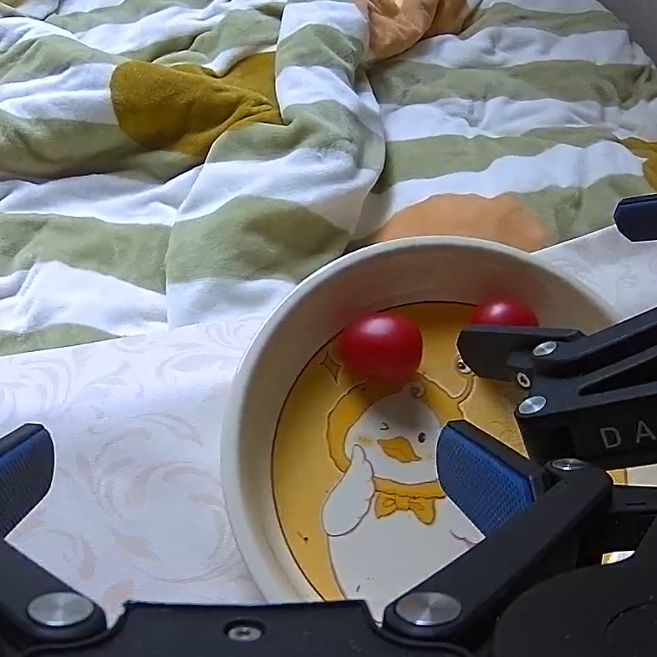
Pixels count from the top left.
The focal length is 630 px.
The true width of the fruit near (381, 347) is 3.5 centimeters.
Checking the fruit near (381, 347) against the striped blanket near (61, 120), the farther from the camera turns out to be the striped blanket.
